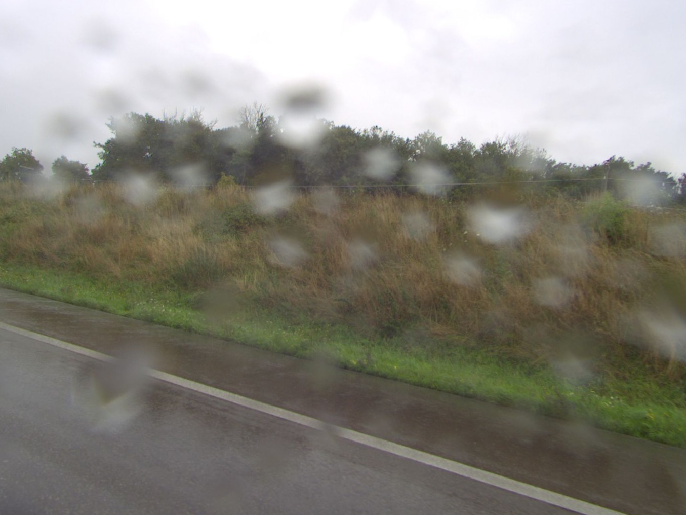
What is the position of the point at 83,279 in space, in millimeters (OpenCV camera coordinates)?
(-9379, 751, 17430)

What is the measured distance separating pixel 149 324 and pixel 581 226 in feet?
40.5

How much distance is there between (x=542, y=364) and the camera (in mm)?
10436

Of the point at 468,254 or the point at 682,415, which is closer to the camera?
the point at 682,415

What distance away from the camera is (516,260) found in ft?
44.9

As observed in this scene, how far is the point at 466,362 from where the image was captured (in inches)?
417

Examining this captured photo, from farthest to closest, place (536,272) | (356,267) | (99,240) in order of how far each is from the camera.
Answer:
(99,240) → (356,267) → (536,272)

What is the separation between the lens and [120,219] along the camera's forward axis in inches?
864

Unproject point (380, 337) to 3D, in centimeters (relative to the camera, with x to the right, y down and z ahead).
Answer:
(90, 185, 1203)

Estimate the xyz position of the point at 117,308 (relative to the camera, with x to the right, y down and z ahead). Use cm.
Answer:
(-574, 125, 1229)

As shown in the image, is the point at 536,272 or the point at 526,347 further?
the point at 536,272

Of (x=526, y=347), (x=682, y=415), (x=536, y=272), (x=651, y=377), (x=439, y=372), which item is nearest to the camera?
(x=682, y=415)

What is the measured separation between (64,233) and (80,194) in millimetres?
6002

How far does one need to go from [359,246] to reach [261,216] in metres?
5.93

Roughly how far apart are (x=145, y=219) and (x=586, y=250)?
53.8 feet

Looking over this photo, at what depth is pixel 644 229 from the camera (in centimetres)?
1438

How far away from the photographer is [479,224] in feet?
52.5

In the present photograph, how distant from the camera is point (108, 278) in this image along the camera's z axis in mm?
17178

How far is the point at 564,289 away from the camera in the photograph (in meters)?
11.5

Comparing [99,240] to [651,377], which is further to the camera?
[99,240]

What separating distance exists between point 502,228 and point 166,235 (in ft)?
41.4

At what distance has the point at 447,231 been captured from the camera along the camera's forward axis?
15650mm

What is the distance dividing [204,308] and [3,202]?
68.4 feet
